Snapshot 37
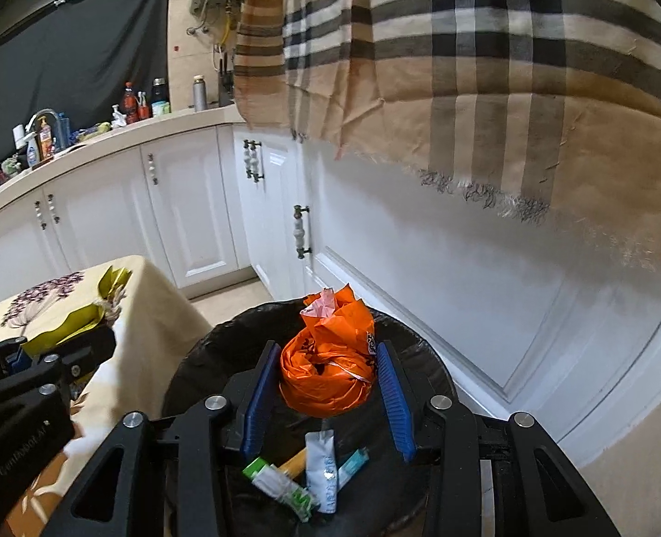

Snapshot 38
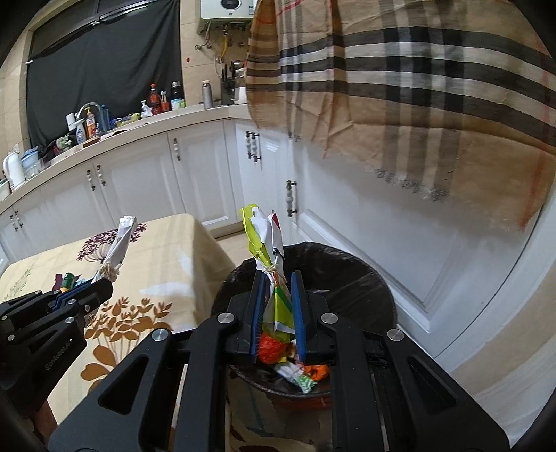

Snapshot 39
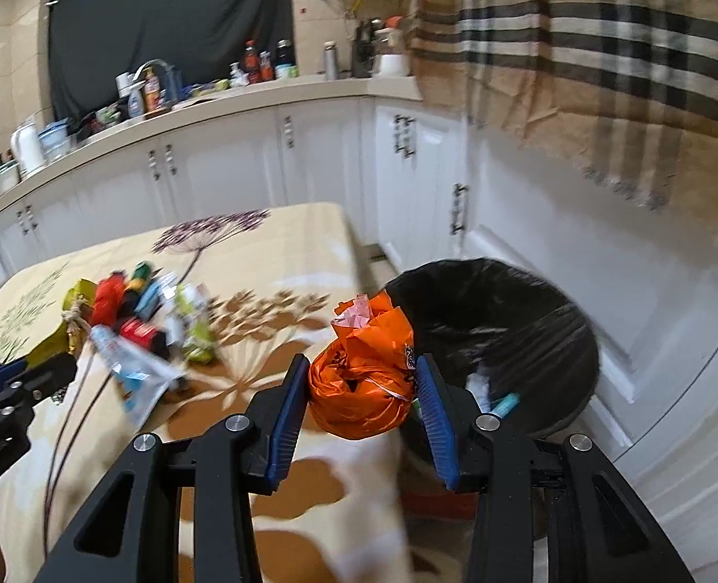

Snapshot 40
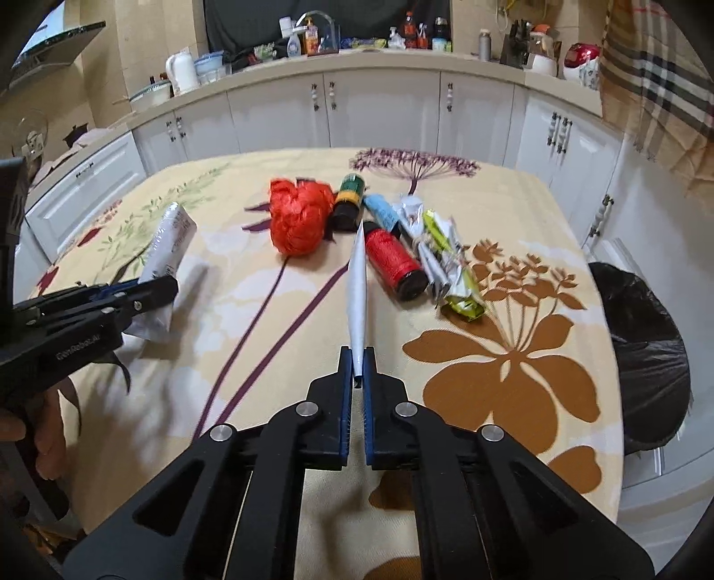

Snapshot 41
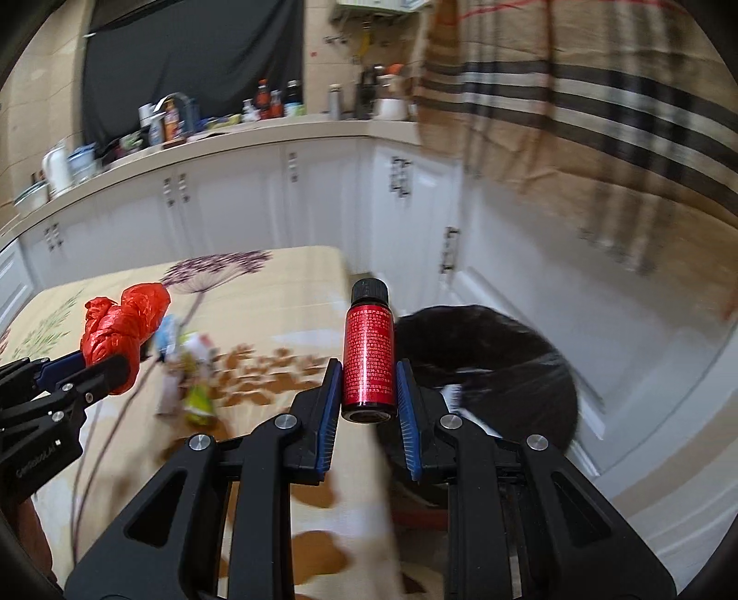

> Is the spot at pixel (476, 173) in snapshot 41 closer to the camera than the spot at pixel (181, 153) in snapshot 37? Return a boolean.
true
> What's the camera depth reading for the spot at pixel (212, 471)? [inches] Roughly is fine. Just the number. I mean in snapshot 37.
2
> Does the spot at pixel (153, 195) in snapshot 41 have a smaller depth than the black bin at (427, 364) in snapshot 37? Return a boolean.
false
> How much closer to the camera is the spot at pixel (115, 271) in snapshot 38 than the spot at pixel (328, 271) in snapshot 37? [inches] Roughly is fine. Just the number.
16
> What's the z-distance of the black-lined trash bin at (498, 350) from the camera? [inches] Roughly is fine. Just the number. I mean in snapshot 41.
16
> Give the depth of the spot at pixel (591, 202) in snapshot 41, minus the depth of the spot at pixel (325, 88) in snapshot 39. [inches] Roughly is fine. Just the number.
-27
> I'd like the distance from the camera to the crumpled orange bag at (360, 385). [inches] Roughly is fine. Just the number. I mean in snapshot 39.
4
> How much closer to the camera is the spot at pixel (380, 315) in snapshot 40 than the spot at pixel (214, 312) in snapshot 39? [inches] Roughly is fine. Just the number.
3
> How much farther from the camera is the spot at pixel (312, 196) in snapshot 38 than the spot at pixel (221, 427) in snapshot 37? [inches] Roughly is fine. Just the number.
19
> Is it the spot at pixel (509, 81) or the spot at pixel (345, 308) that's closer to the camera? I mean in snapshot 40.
spot at pixel (345, 308)
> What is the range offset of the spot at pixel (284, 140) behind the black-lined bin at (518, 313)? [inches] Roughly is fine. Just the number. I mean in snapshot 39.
24
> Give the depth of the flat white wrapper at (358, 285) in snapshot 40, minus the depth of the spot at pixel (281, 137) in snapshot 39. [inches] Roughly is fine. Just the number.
-34
